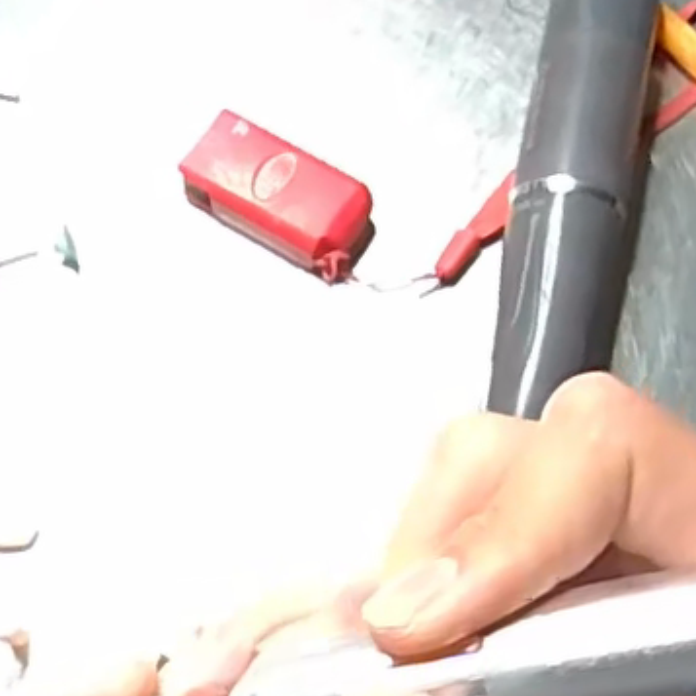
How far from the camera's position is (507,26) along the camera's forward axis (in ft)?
0.96

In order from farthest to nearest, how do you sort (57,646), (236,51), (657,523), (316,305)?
(236,51) > (316,305) > (57,646) > (657,523)

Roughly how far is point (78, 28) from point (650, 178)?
15.7 cm

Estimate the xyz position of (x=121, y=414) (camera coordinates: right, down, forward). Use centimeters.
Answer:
(-5.2, 1.5, 25.5)

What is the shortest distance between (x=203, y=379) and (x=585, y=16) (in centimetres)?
12.9

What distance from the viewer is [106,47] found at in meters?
0.29

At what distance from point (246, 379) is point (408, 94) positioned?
0.09 m

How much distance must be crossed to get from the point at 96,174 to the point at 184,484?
0.08 m

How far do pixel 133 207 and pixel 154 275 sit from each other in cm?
2.0

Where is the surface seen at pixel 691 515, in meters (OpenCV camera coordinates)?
(0.047, 0.023, 0.152)

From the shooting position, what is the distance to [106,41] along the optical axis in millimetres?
291

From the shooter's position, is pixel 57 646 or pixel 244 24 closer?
pixel 57 646

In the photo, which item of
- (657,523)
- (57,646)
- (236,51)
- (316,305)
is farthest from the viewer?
(236,51)

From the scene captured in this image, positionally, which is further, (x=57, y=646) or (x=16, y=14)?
(x=16, y=14)

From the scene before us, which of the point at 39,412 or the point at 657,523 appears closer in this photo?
the point at 657,523

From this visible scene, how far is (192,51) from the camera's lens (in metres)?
0.29

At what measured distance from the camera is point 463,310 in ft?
0.85

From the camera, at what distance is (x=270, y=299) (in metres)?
0.26

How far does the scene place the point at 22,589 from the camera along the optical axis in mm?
237

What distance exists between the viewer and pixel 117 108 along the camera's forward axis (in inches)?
11.13

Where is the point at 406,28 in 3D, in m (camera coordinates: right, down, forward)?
(0.016, -0.088, 0.295)

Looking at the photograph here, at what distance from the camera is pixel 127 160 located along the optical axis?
0.28 m

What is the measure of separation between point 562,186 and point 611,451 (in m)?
0.11
